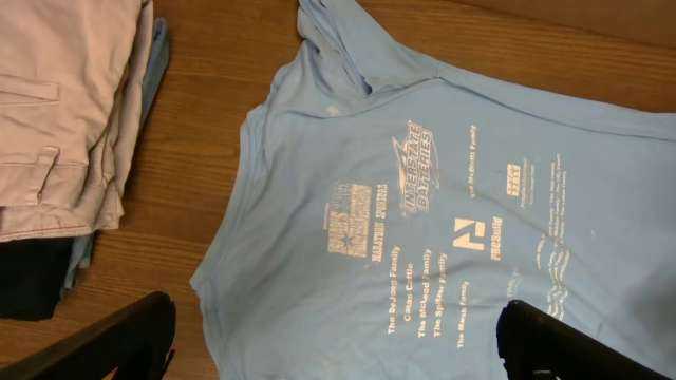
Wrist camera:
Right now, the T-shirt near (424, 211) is 0.37 m from the gripper tips.
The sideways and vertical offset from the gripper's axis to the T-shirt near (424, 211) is 0.11 m to the right and 0.15 m down.
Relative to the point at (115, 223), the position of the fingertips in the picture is lower.
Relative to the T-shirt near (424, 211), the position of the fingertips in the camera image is lower.
